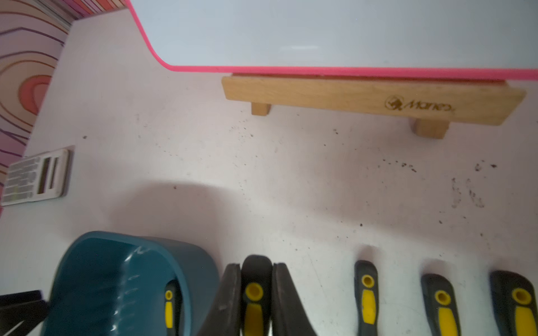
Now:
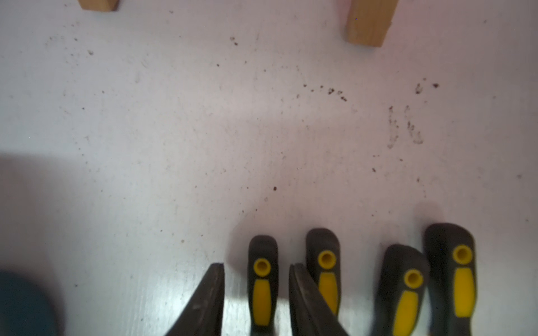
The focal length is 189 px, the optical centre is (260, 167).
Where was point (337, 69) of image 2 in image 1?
[408, 151]
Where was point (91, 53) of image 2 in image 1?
[252, 135]
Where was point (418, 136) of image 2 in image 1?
[480, 201]
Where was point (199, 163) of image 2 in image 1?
[310, 202]
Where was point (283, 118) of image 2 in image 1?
[367, 179]
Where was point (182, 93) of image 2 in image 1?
[301, 160]
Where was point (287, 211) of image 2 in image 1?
[370, 242]
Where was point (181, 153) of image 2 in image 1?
[299, 194]
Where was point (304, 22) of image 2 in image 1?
[383, 121]
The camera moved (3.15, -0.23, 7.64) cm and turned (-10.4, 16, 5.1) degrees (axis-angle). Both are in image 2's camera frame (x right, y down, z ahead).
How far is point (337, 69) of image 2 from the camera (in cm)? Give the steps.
Match in image 1: (408, 151)
Lens distortion: small, but non-square pixels can throw off triangulation
Depth by eye ≈ 10.5 cm
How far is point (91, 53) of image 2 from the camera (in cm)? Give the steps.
Match in image 1: (252, 135)
Lens distortion: small, but non-square pixels can throw off triangulation
Depth by eye ≈ 11.2 cm
